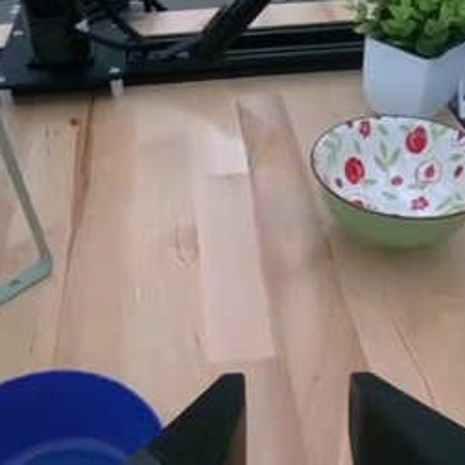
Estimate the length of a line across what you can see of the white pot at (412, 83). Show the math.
Physical size ≈ 8.5 cm
Edges: (363, 76), (463, 79)
Size in the image = √((463 - 363)² + (79 - 76)²) = 100 px
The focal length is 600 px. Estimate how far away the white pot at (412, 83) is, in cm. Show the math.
Distance = focal length × physical size / size in the image = 600 × 8.5 / 100 = 51.0 cm
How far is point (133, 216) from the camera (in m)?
0.447
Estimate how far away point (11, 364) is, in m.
0.353
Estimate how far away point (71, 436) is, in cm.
30.8
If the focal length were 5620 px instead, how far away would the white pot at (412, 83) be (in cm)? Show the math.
Distance = focal length × physical size / size in the image = 5620 × 8.5 / 100 = 477.7 cm
